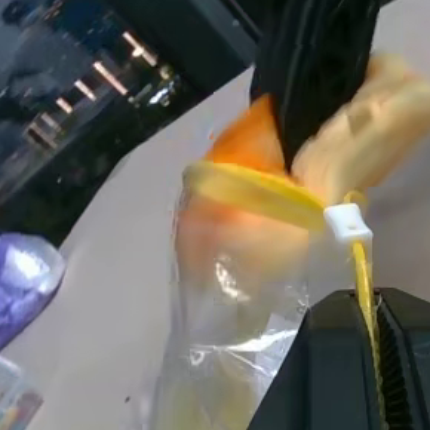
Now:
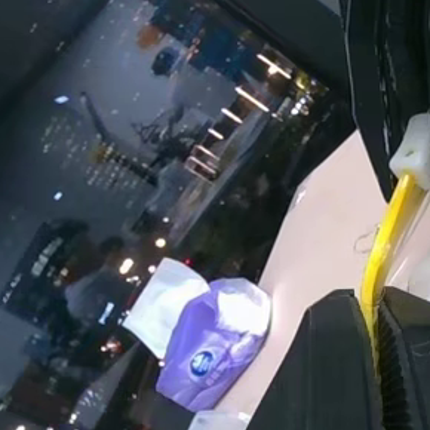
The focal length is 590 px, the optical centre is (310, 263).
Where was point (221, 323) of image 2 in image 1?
[6, 278]
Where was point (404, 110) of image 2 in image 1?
moved
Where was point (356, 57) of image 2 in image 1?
moved
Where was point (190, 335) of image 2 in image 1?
out of view
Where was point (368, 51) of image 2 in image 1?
moved
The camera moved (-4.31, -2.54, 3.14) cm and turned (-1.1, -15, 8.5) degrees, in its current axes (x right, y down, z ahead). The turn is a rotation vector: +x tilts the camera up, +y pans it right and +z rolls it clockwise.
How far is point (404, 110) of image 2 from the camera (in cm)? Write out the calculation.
Same point in image 1: it moved, so can't triangulate
Depth ≈ 9.9 cm
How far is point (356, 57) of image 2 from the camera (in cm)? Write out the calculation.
Same point in image 1: it moved, so can't triangulate
Depth ≈ 10.0 cm
